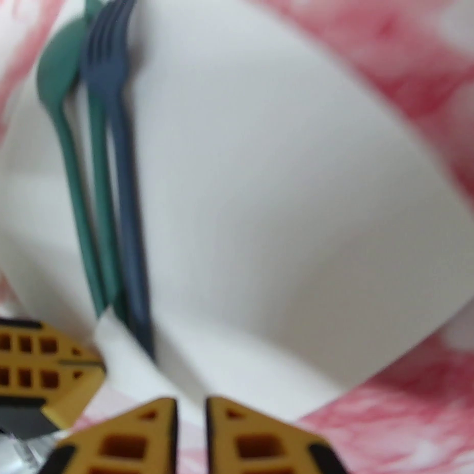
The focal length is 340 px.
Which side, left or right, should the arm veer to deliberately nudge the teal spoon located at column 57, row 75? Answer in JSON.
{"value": "left"}
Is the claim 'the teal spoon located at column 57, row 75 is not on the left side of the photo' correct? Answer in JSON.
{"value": "no"}
